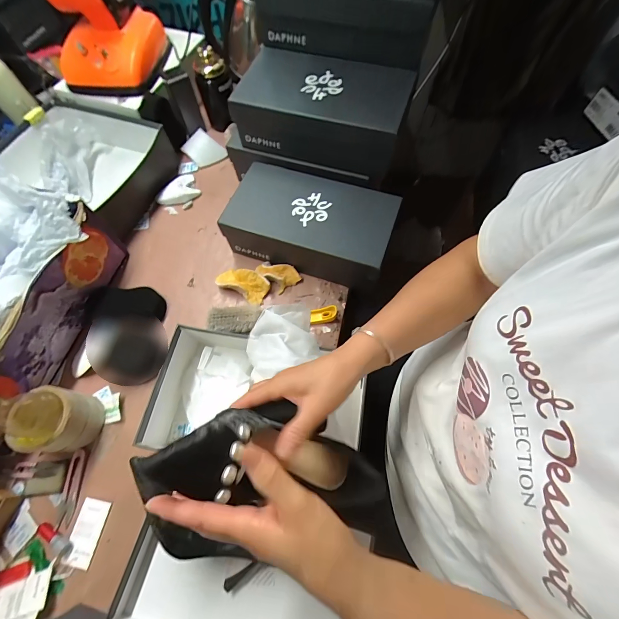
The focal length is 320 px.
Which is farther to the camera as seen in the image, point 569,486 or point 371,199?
point 371,199

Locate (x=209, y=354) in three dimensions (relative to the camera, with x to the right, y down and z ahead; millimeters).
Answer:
(-164, 73, 519)

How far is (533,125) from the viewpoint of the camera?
918 mm

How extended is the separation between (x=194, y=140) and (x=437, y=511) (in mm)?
823

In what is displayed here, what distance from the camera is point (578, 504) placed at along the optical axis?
0.192m

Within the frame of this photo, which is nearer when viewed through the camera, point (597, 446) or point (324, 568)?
point (597, 446)

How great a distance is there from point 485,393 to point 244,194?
0.475m

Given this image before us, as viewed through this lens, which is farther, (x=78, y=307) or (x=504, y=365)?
(x=78, y=307)

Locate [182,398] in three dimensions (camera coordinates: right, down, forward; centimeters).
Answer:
(-20.8, 14.6, 51.7)

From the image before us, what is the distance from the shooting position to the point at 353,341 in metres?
0.346

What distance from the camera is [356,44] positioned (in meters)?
0.516

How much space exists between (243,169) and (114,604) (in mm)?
733

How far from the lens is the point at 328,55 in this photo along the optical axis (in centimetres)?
54.8

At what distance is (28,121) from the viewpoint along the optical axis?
67.1cm

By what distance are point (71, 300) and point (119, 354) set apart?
11.7cm

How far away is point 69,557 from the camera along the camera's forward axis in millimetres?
440

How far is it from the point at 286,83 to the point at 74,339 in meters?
0.663

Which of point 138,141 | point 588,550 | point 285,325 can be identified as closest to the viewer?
point 588,550

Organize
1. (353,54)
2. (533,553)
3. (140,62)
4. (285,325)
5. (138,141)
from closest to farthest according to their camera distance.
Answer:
1. (533,553)
2. (285,325)
3. (353,54)
4. (140,62)
5. (138,141)

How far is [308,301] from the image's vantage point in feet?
1.951

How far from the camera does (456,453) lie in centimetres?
31.1

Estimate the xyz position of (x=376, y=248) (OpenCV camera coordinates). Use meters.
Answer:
(0.108, -0.099, 0.512)

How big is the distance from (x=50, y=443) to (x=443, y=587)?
1.628 ft
